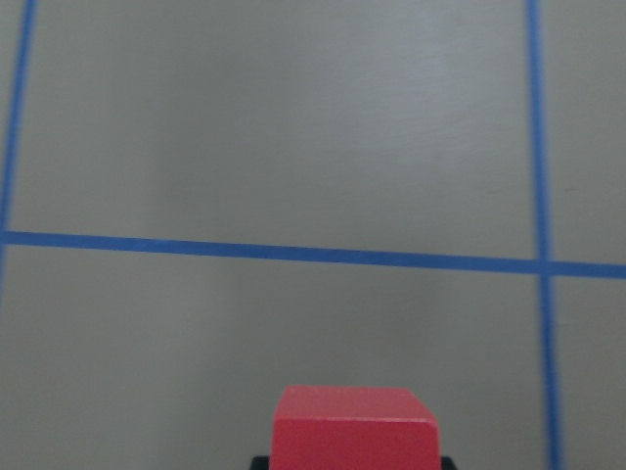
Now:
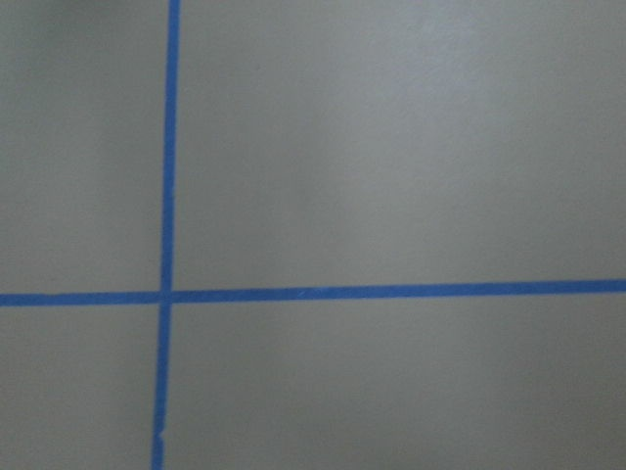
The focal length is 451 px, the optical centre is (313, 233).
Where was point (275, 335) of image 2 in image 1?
[25, 283]
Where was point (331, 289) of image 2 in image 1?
[91, 241]
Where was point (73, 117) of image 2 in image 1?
out of view
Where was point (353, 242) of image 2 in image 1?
[124, 193]
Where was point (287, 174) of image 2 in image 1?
[69, 115]
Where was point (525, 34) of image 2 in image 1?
out of view
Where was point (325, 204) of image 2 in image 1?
[102, 150]
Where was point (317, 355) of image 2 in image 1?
[64, 310]
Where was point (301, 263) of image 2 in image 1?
[66, 210]
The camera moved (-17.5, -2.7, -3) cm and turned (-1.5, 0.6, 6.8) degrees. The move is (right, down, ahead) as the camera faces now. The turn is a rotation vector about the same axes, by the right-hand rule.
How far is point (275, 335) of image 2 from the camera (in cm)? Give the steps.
Match in image 1: (25, 283)
Lens distortion: small
Corrected for the turn = (25, 283) rotated by (1.5, -0.6, -6.8) degrees = (27, 305)
Shift in x = 27 - 275 = -248 px
Pixels from centre = 27 - 313 = -286 px
Depth = (focal length * move right - pixels from centre * move ahead) / shift = (451 * (-17.5) - (-286) * (-3)) / (-248) = (-7892.5 - 858) / (-248) = -8750.5 / (-248) = 35.3 cm
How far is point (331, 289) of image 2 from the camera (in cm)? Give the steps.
Match in image 1: (91, 241)
Lens distortion: small
Corrected for the turn = (91, 241) rotated by (1.5, -0.6, -6.8) degrees = (87, 256)
Shift in x = 87 - 331 = -244 px
Pixels from centre = 87 - 313 = -226 px
Depth = (focal length * move right - pixels from centre * move ahead) / shift = (451 * (-17.5) - (-226) * (-3)) / (-244) = (-7892.5 - 678) / (-244) = -8570.5 / (-244) = 35.1 cm
